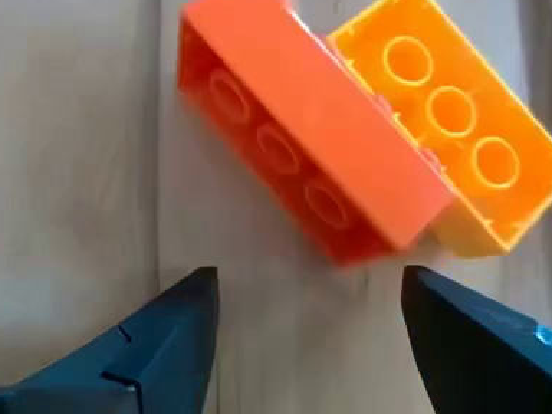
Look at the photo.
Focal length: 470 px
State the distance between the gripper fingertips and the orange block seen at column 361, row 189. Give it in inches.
Roughly 1.3 in.
